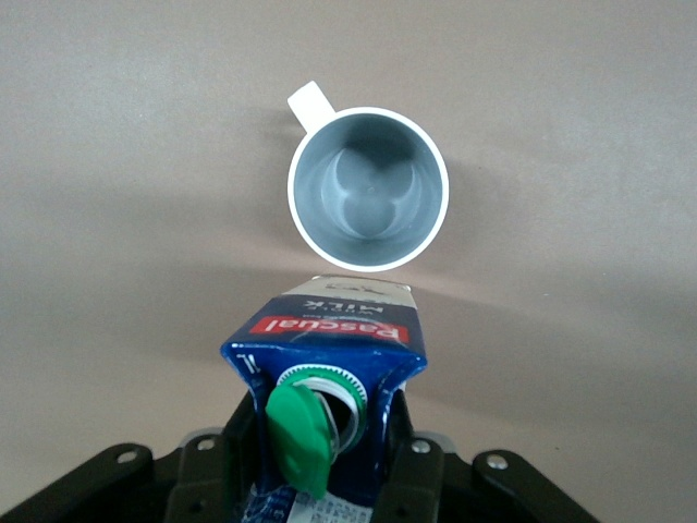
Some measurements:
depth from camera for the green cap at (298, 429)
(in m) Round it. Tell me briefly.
Roughly 0.12m.

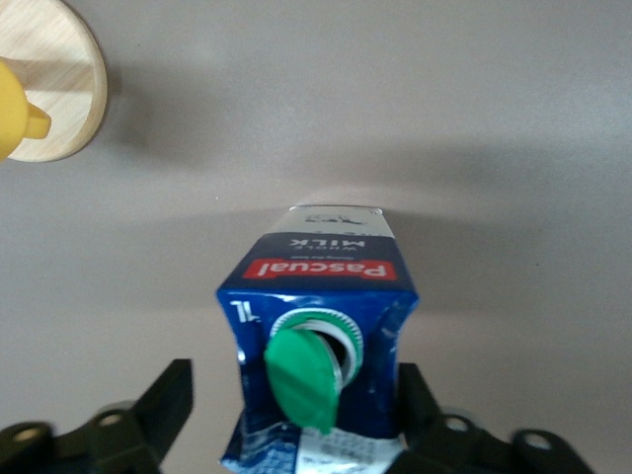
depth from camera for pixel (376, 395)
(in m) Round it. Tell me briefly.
Roughly 0.12m.

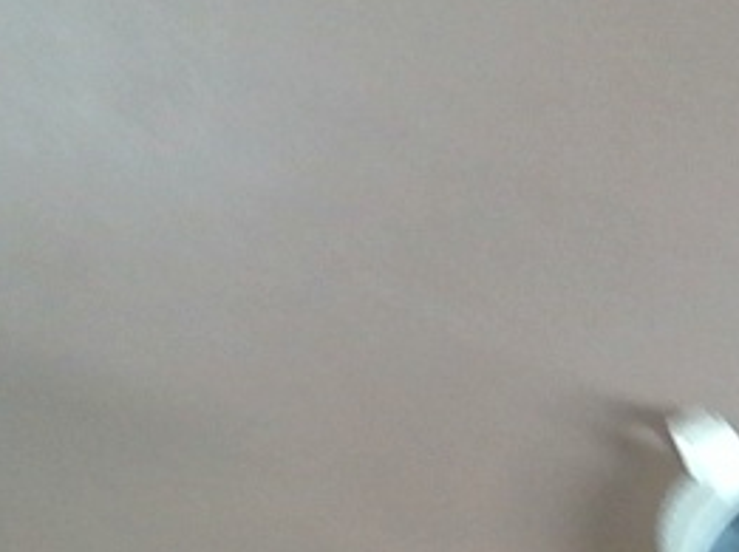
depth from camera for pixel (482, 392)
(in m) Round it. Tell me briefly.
Roughly 0.54m.

